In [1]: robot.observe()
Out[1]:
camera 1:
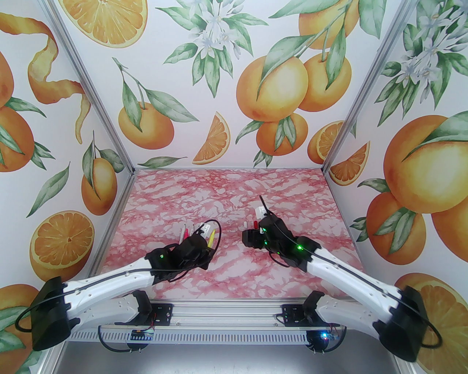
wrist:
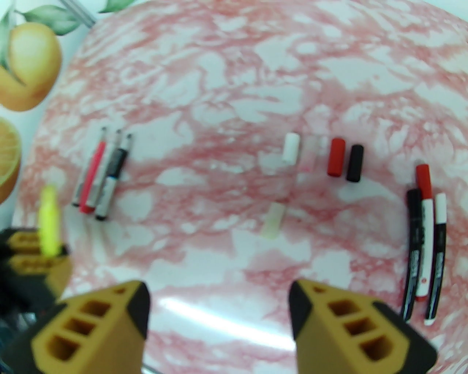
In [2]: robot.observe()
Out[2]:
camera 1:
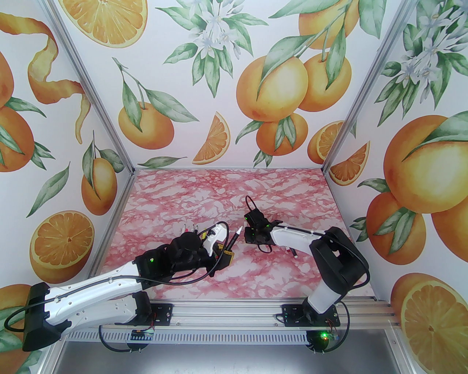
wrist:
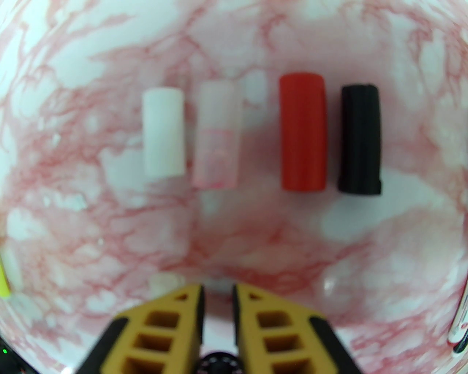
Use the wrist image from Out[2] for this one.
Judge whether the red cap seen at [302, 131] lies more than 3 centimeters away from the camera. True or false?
true
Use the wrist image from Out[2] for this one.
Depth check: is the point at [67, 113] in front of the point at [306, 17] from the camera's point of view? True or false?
false
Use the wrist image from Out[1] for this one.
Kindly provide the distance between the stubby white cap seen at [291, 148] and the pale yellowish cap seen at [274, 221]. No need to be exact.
8 centimeters
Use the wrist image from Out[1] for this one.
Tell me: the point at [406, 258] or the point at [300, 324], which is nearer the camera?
the point at [300, 324]
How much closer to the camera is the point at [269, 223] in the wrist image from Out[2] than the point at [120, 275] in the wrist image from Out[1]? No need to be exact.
20 centimeters
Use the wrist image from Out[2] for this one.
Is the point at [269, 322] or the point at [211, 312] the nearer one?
the point at [269, 322]
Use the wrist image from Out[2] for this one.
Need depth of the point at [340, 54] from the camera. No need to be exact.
8 centimeters
